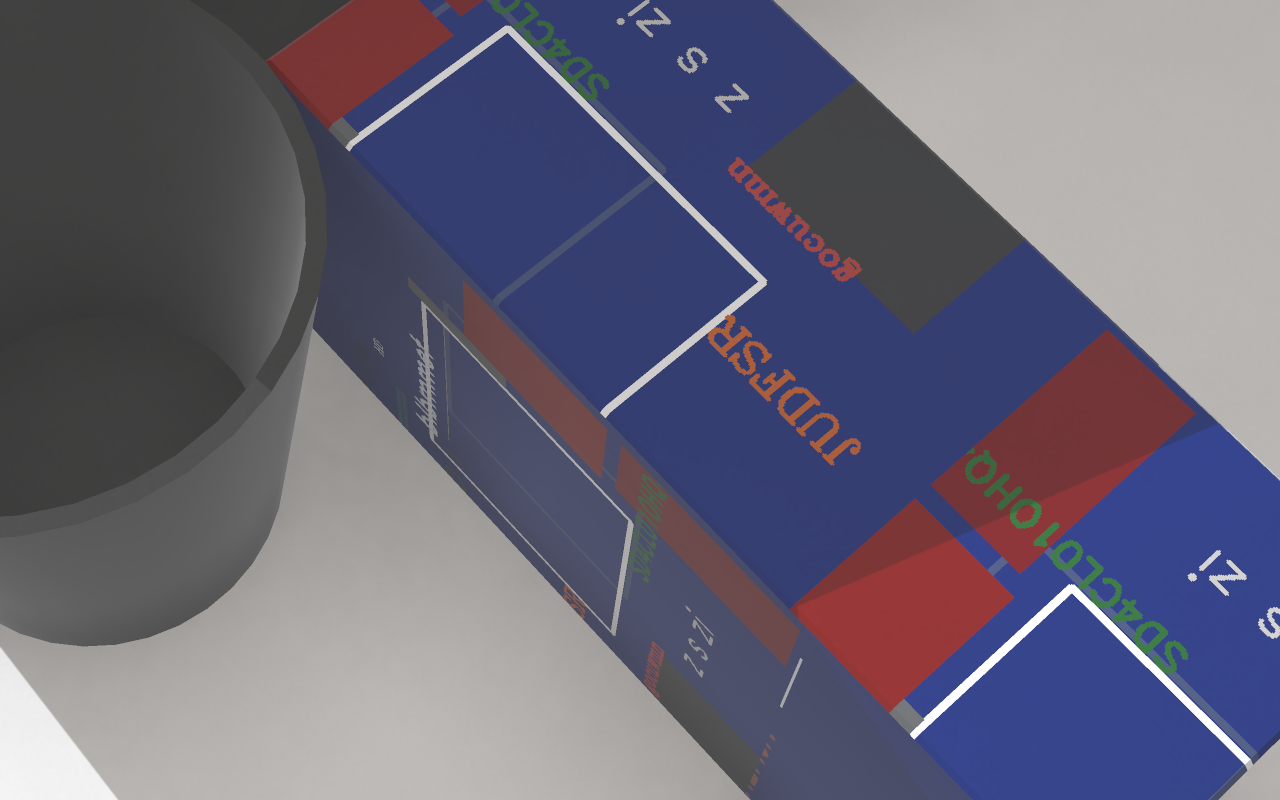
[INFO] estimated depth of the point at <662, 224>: 33.0 cm.
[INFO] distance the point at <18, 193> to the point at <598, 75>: 10.7 cm.
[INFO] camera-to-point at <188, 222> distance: 38.3 cm.
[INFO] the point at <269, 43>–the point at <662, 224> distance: 11.0 cm.
